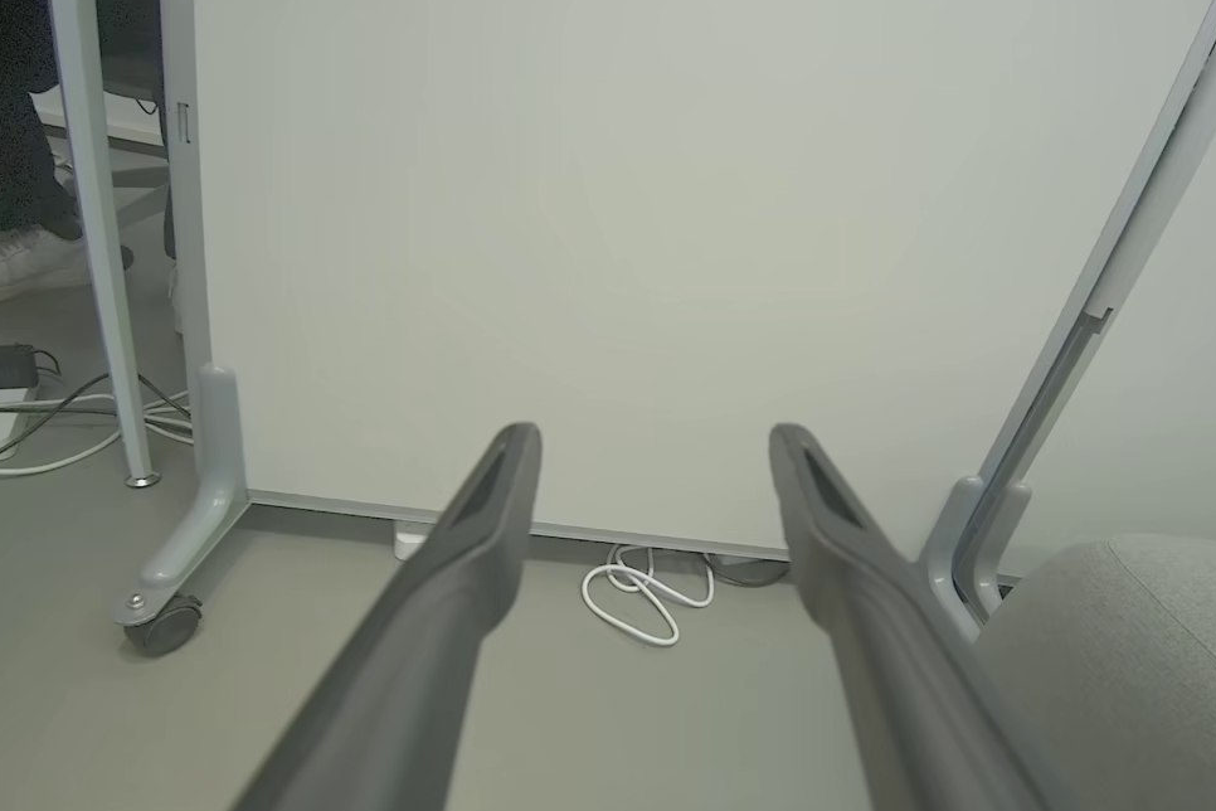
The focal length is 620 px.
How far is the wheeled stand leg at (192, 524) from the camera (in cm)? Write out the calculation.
Real size ≈ 27.5 cm
Edge pixels: (146, 654), (237, 400)
Apparent size = √((237 - 146)² + (654 - 400)²) = 270 px
Distance = focal length × real size / apparent size = 620 × 27.5 / 270 = 63.1 cm
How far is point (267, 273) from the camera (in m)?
0.631
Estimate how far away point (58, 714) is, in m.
0.530
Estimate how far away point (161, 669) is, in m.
0.596
